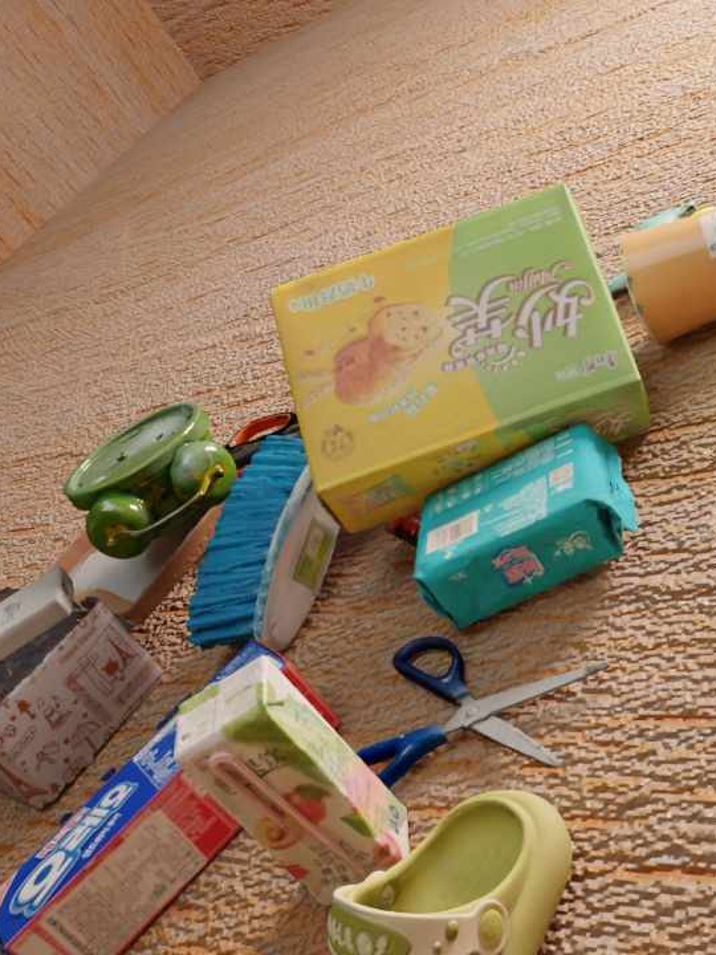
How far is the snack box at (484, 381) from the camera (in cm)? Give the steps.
Edges: (296, 415), (614, 304)
Actual size ≈ 21.3 cm
Size in pixels = √((614 − 296)² + (415 − 304)²) = 337 px
Focal length ≈ 1220 px
Depth = focal length × actual size / size in pixels = 1220 × 21.3 / 337 = 77.1 cm
